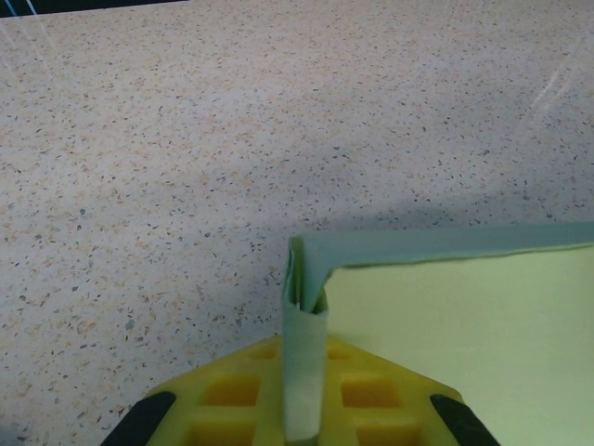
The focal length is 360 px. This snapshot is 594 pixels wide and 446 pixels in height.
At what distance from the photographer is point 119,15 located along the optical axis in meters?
0.361

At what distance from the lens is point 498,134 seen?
0.272 meters

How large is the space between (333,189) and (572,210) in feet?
0.508

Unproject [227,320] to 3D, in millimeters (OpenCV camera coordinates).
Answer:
(-35, 49, 183)

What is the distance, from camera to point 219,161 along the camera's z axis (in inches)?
9.73

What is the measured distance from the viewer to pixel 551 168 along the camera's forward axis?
0.253 meters

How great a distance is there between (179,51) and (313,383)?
0.339 meters

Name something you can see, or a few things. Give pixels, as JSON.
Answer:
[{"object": "paper box", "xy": [464, 325]}]

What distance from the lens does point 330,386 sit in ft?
0.214

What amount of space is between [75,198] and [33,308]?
0.073m

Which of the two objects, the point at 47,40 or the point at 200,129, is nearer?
the point at 200,129

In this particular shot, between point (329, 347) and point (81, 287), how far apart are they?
16.4 cm

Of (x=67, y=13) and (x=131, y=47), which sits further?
(x=67, y=13)

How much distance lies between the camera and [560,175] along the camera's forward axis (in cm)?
24.9

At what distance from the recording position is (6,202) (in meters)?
0.222

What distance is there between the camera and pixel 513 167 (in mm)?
252

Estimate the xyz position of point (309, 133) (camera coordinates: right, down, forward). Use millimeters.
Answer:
(9, -66, 266)

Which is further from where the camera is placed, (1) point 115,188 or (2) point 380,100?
(2) point 380,100
